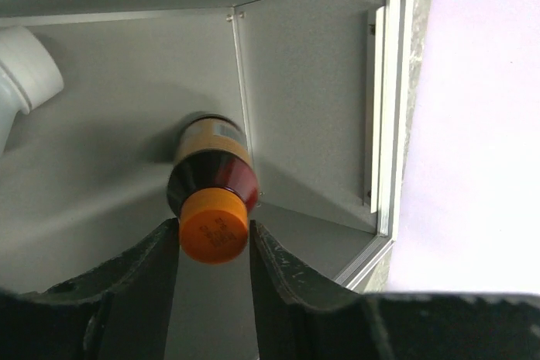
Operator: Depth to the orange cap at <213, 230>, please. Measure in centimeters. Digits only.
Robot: 13.2
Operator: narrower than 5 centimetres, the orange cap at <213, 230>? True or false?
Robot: true
